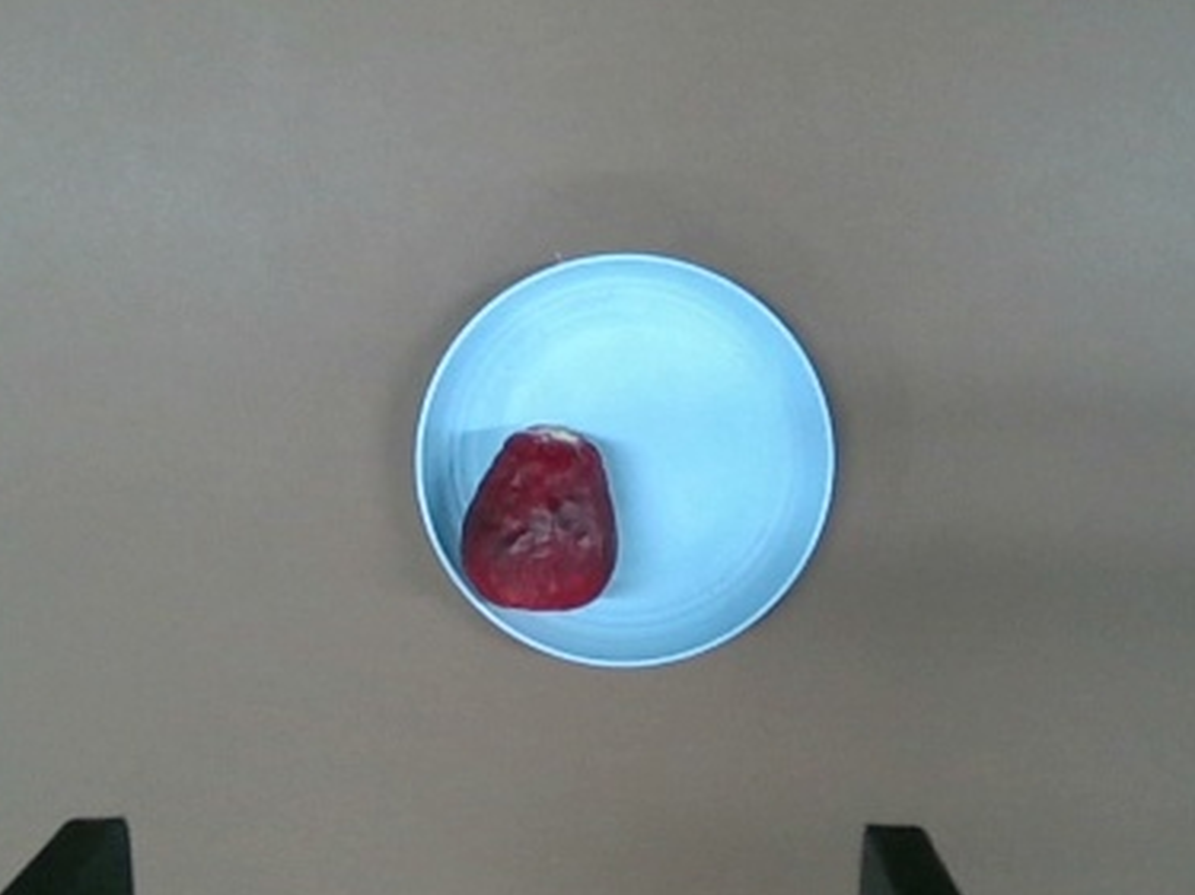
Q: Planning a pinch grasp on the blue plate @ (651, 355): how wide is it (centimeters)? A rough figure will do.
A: About 20 centimeters, judging by the image.
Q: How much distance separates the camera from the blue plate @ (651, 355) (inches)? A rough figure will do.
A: Roughly 24 inches from the viewpoint.
